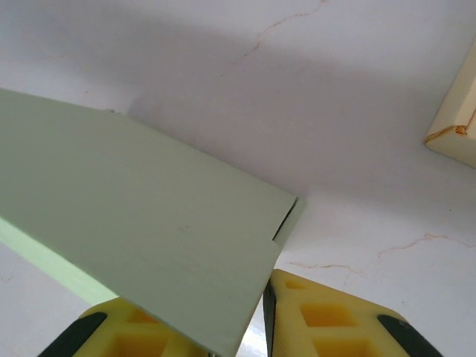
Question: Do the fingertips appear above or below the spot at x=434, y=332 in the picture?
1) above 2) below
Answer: 1

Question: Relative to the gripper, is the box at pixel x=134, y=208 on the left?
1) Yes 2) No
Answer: 1

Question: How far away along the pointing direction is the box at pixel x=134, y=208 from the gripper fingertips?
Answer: 0.018 meters

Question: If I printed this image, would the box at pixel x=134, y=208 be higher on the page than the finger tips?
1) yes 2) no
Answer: 1

